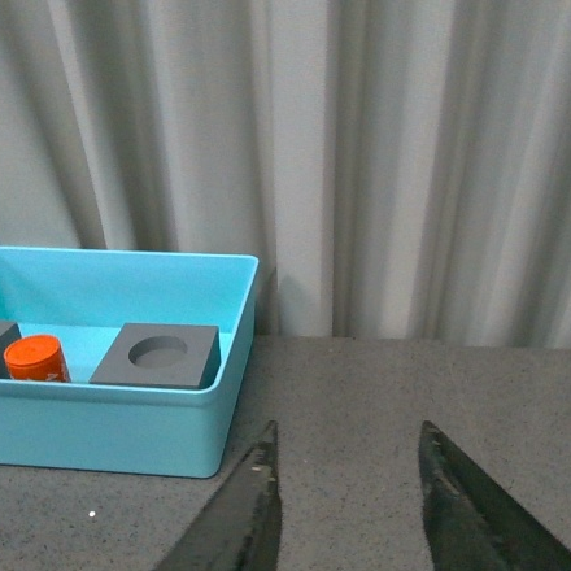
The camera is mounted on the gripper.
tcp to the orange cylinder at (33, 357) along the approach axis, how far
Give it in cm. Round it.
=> 29 cm.
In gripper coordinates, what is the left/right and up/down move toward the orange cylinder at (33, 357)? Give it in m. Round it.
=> 0.23 m to the left, 0.18 m down.
